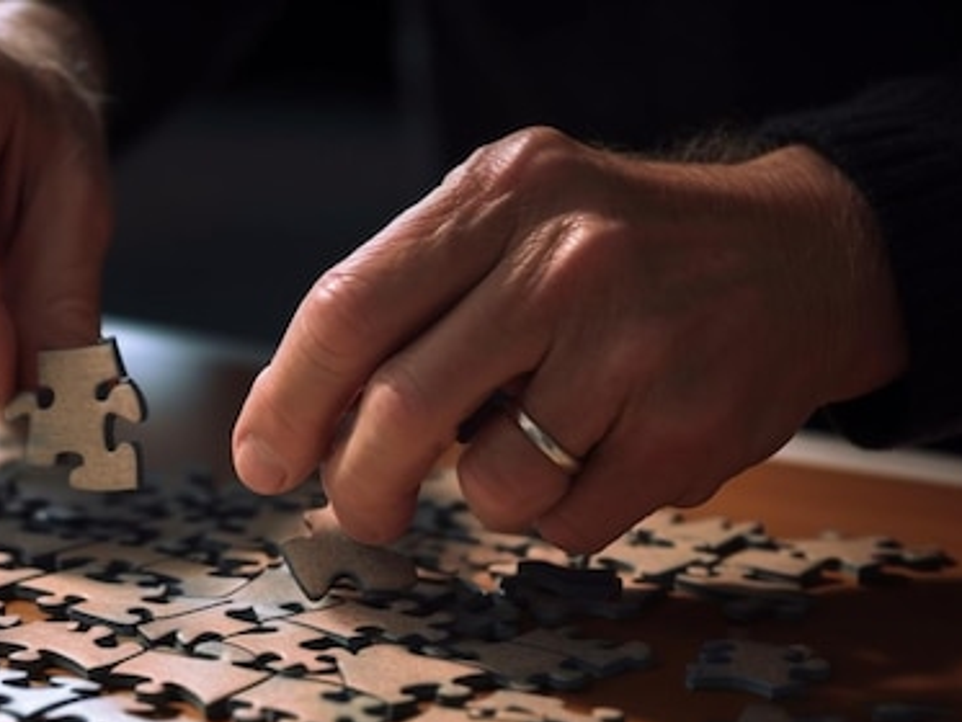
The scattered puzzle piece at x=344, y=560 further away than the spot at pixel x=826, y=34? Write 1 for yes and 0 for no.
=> 0
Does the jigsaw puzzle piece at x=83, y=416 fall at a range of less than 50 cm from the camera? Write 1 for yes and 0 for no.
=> 0
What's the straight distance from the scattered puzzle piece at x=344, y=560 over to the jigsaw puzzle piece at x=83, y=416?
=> ~70 mm
